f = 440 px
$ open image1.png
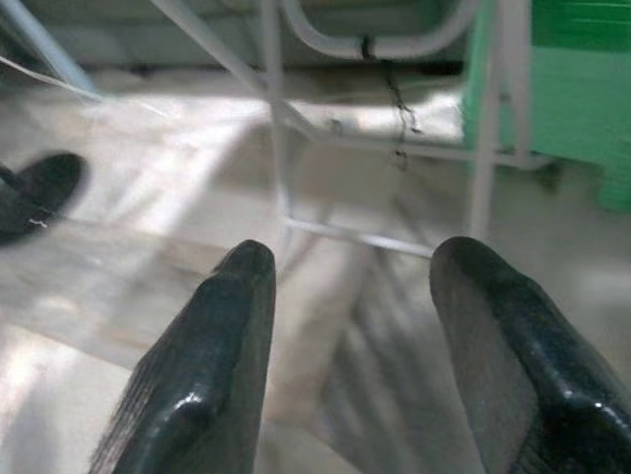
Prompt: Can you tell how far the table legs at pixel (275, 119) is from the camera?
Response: 0.825 metres

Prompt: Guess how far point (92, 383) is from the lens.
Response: 0.843 metres

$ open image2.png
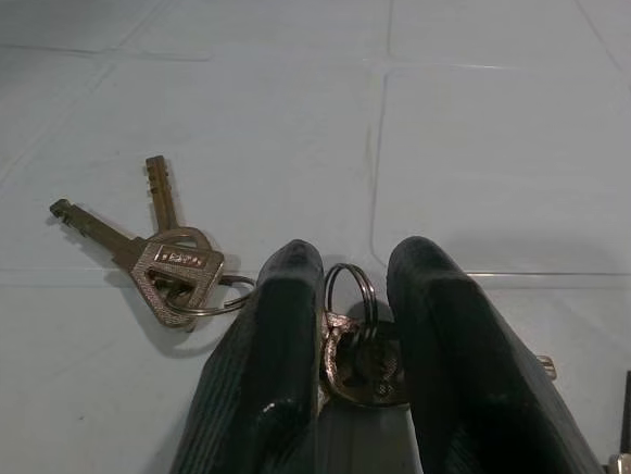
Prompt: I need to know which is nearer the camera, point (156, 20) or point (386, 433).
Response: point (386, 433)

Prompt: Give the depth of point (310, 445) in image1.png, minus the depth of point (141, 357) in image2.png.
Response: 0.584 metres

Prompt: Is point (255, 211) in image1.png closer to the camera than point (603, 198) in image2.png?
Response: no

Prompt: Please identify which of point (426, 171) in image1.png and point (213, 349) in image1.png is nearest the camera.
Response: point (213, 349) in image1.png

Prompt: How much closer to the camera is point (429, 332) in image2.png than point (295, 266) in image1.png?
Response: 0.804 metres

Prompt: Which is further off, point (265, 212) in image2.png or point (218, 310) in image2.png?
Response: point (265, 212) in image2.png

